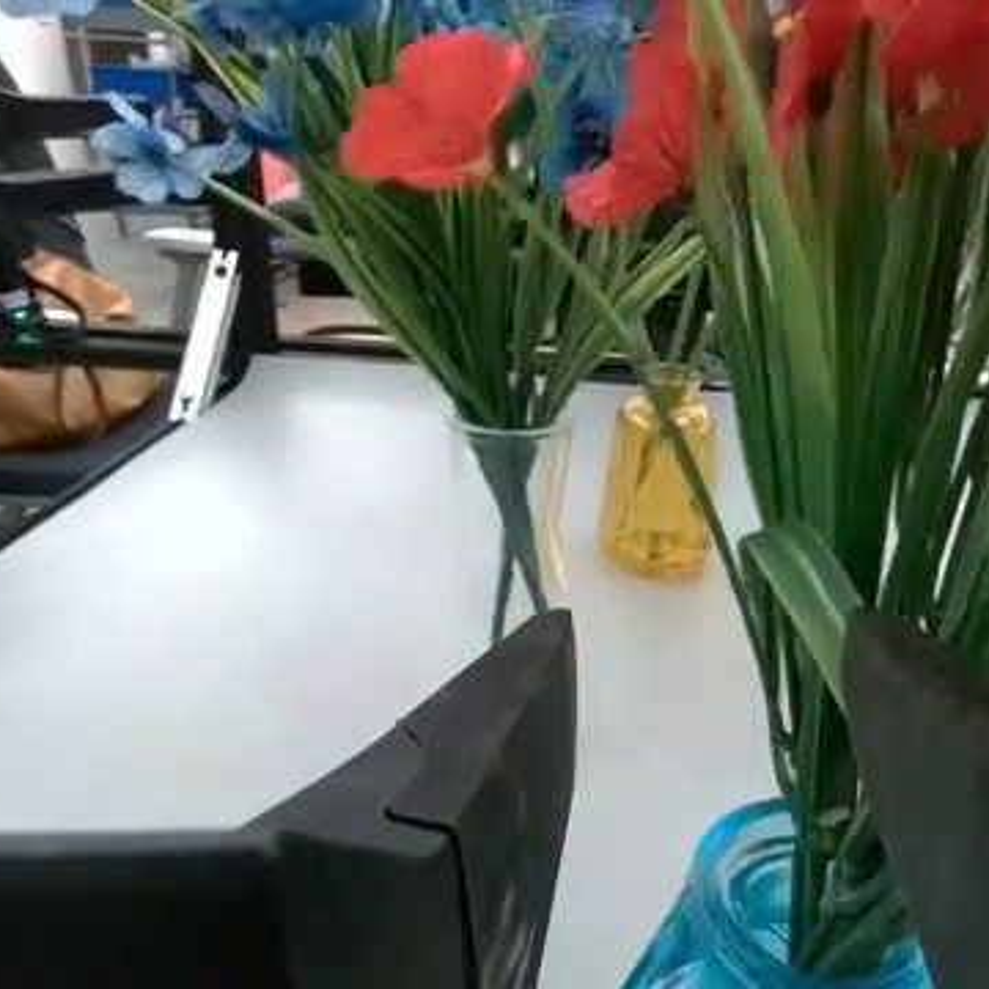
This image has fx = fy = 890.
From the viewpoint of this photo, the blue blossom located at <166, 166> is 30.7 cm away.
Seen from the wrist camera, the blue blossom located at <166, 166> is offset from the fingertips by 17.1 cm to the left.
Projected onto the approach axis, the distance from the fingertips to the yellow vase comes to 35.5 cm.
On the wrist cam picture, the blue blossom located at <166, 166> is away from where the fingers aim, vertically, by 5.6 cm up.
